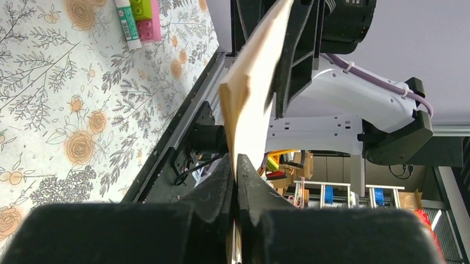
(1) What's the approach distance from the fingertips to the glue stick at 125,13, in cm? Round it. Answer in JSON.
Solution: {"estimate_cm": 30}
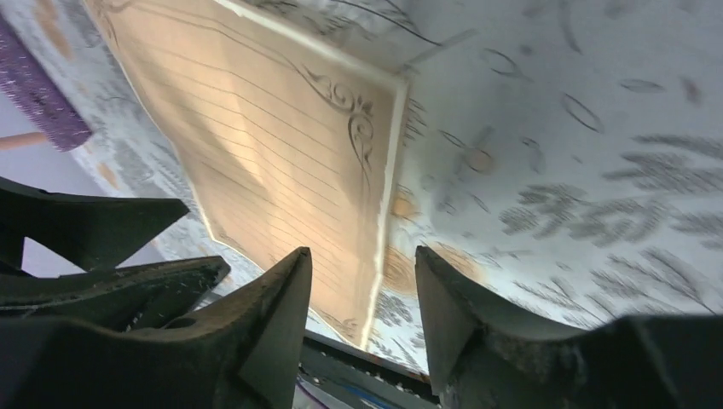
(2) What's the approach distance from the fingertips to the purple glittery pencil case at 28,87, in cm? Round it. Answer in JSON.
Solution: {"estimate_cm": 24}
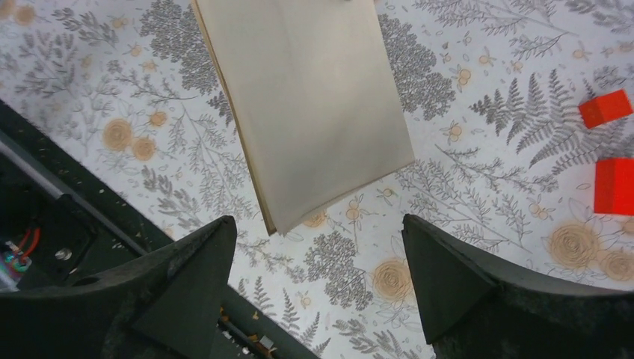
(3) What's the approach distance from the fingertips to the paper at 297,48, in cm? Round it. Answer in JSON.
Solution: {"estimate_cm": 5}
